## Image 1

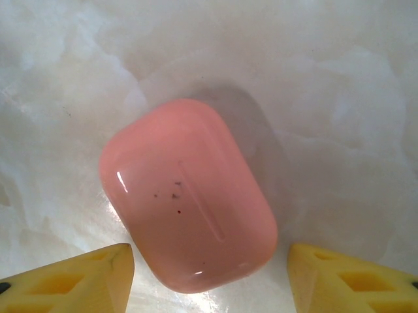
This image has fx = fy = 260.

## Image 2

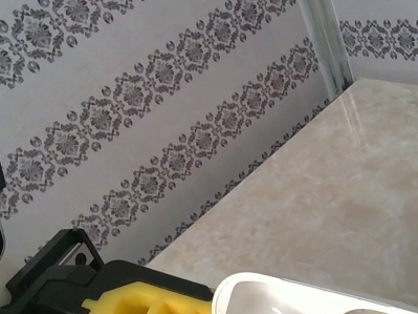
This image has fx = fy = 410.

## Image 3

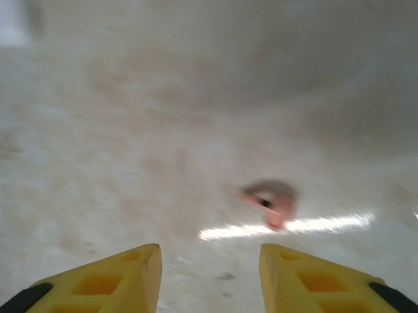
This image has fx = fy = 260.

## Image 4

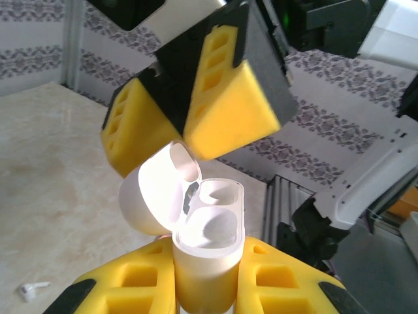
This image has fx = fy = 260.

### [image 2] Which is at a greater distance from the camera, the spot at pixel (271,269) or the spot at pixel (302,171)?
spot at pixel (302,171)

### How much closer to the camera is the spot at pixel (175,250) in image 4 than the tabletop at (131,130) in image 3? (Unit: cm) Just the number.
11.3

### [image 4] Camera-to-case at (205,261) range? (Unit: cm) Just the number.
6.7

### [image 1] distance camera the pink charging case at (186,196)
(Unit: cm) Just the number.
7.1

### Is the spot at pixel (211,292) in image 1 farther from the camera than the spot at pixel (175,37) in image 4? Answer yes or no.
No

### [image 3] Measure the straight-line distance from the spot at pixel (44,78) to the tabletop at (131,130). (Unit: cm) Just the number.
9.5

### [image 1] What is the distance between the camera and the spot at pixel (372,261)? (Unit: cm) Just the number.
8.9

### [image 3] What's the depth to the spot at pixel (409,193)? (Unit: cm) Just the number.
12.2

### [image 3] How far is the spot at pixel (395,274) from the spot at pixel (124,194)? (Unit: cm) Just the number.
18.2

